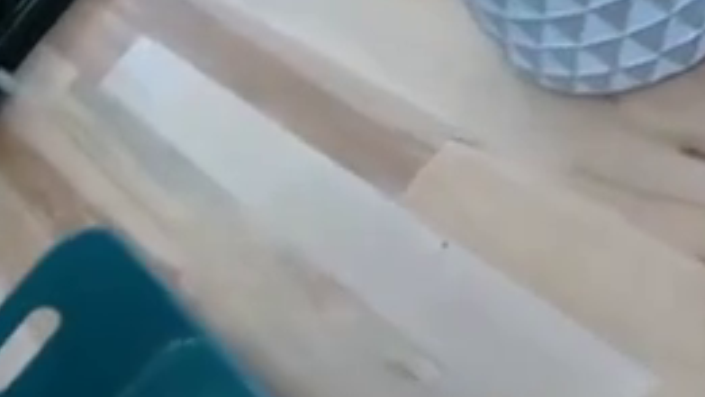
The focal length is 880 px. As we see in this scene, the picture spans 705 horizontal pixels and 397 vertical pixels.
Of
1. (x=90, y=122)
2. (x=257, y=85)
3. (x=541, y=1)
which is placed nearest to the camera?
(x=541, y=1)

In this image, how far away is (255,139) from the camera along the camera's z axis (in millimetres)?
480

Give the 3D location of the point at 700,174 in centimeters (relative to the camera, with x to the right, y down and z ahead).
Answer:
(13.2, -0.9, 33.0)

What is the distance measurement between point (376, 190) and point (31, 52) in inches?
14.49

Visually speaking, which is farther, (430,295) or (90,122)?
(90,122)

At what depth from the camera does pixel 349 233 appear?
16.01 inches

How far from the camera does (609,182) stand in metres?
0.349

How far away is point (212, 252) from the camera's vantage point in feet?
1.478

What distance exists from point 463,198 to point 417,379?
84mm

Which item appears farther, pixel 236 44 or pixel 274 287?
pixel 236 44

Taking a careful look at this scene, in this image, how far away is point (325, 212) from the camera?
422 mm

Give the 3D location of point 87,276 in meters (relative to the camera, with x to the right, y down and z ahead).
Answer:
(-0.114, 0.034, 0.381)

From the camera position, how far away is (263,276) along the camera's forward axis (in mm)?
422

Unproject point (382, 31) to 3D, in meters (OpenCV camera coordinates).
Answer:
(0.016, -0.085, 0.469)

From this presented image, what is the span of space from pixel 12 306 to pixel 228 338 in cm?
9.6

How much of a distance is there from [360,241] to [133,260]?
3.97 inches

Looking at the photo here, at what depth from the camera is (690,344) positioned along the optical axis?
0.297 metres

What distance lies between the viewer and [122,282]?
1.259 ft

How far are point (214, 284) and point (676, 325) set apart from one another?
227 millimetres

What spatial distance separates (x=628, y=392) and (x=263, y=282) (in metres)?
0.187

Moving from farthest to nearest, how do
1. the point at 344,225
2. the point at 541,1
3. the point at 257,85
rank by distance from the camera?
the point at 257,85
the point at 344,225
the point at 541,1

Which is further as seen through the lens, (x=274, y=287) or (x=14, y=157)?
(x=14, y=157)

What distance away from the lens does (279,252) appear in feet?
1.394
